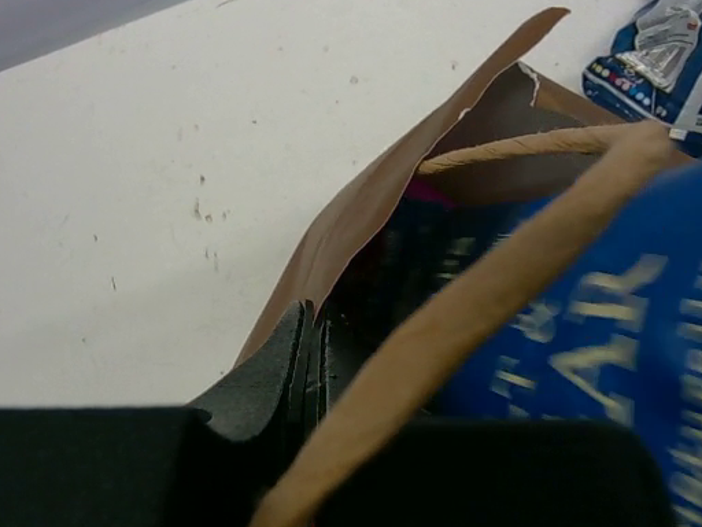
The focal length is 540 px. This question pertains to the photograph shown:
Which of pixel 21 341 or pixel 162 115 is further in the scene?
pixel 162 115

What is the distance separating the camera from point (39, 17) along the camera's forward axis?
1.769ft

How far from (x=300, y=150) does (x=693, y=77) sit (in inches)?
11.94

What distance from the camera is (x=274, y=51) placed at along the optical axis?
1.650 ft

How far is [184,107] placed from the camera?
496 mm

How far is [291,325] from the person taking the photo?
4.86 inches

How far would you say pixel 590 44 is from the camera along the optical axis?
0.47 metres

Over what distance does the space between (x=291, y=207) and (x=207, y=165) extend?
9.1 cm

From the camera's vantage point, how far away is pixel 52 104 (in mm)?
516

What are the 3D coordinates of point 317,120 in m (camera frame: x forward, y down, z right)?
(0.475, -0.128, -0.030)

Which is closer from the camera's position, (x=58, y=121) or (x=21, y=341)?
(x=21, y=341)

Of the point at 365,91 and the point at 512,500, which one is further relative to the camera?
the point at 365,91

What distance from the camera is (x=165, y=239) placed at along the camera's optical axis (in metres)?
0.46

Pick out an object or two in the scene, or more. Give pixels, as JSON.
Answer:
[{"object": "dark blue bag", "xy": [662, 331]}, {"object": "pale handle", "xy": [498, 276]}]

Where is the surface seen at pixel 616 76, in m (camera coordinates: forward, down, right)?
(0.411, -0.145, 0.205)

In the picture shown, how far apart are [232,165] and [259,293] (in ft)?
0.40

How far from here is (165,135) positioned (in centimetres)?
48.9

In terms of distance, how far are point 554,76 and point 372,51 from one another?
0.535ft
